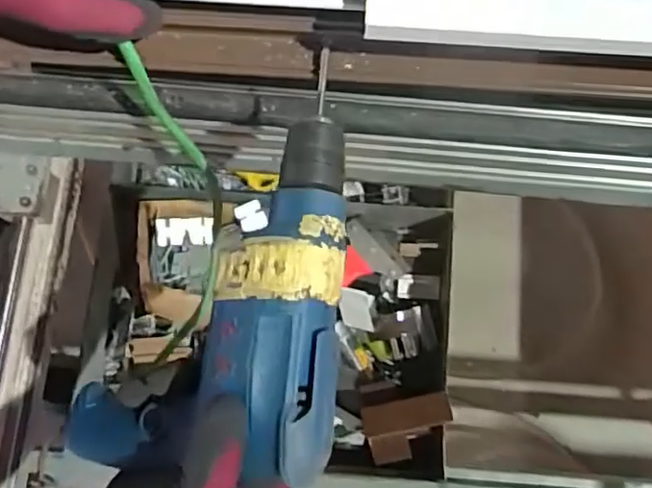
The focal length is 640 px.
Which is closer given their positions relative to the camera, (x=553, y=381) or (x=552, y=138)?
(x=552, y=138)

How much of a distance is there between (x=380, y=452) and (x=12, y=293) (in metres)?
0.402

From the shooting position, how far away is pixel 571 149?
0.465 metres

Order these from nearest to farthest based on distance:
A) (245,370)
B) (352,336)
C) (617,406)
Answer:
1. (245,370)
2. (352,336)
3. (617,406)

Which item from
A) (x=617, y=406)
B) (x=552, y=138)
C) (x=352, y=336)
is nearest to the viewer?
(x=552, y=138)

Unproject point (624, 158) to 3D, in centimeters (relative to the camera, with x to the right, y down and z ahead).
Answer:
(21.8, -6.3, 46.6)

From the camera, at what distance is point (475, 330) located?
4.129 feet

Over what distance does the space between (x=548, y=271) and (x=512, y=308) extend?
0.109m

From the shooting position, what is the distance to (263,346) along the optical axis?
33.0 cm

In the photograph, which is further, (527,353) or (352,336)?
(527,353)

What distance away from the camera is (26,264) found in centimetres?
58.8

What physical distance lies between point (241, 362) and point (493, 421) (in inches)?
39.61

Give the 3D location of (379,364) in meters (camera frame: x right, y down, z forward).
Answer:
(0.063, 0.142, 0.751)

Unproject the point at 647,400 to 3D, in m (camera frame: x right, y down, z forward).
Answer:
(0.618, 0.300, 1.227)

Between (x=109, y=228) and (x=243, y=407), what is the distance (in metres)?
0.490

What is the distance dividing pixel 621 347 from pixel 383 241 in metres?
0.751

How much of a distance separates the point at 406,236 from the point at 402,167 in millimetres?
267

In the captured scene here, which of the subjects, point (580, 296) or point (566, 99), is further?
point (580, 296)

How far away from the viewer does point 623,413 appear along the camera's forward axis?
1.230 m

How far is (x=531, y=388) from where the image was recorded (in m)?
1.230

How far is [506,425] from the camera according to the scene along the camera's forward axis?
1223 mm

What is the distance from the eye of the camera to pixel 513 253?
4.282 ft

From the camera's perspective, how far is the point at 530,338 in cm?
124.7
